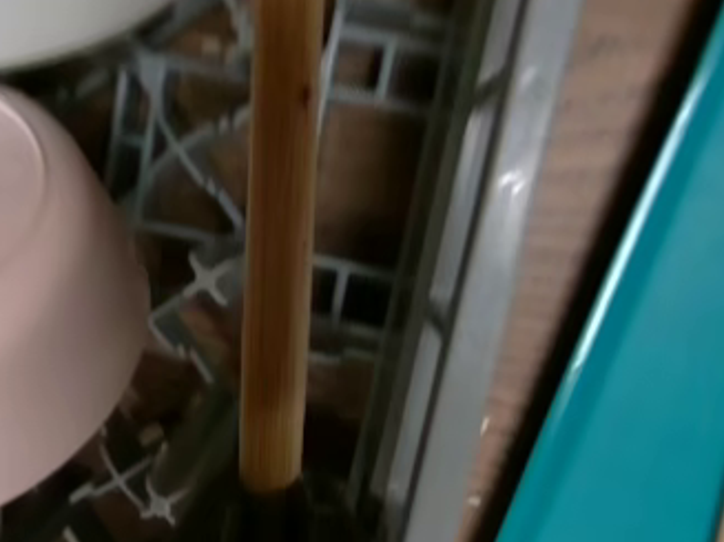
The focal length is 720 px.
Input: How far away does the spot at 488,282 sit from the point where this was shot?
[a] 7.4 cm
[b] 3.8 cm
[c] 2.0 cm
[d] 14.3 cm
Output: [d]
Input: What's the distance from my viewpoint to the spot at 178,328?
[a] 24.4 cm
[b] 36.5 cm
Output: [a]
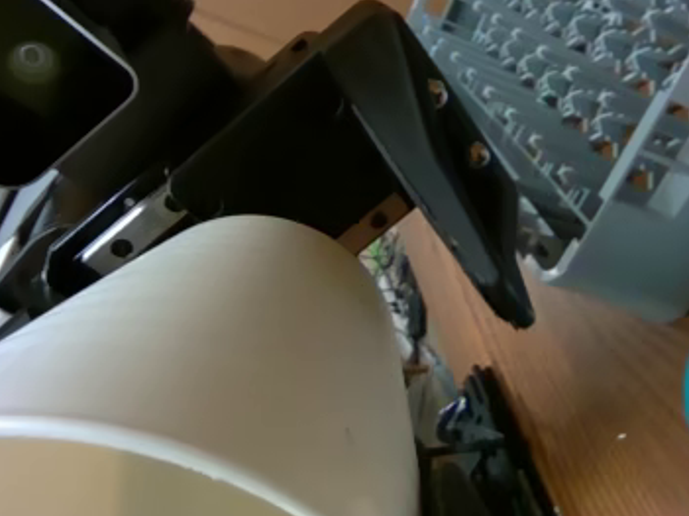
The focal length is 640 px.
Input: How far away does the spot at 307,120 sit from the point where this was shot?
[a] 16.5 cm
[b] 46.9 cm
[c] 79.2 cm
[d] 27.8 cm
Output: [a]
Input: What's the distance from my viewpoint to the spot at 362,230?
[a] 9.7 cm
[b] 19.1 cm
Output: [b]
